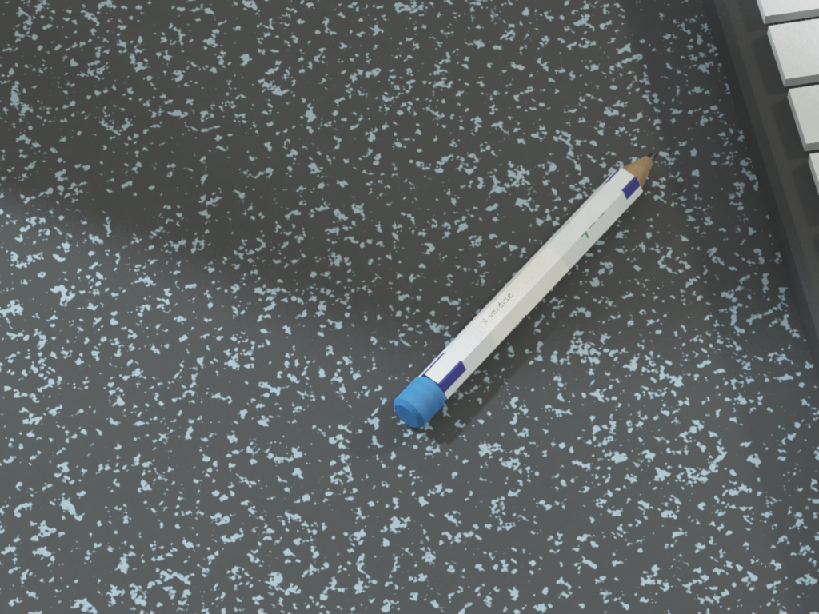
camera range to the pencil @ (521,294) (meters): 0.69
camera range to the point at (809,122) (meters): 0.70
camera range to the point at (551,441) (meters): 0.68
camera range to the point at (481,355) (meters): 0.68
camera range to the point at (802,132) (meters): 0.70
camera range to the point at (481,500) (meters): 0.67
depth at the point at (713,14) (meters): 0.73
